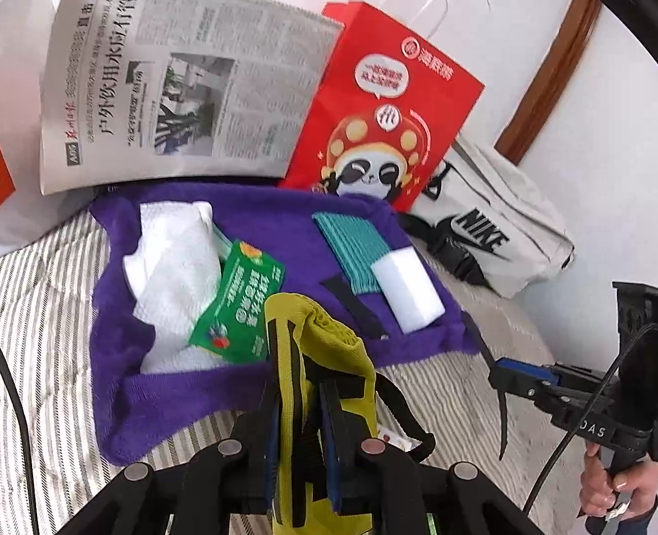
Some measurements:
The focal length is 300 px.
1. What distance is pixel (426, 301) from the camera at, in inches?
Maybe 11.7 in.
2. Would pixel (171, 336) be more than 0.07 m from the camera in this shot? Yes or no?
yes
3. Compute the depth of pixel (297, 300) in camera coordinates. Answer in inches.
Pixel (297, 300) sits about 4.6 in away.
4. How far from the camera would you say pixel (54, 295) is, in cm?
Somewhere near 17.1 cm.
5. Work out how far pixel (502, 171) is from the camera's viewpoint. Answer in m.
Close to 0.431 m.
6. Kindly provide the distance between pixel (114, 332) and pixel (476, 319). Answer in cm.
~42.7 cm
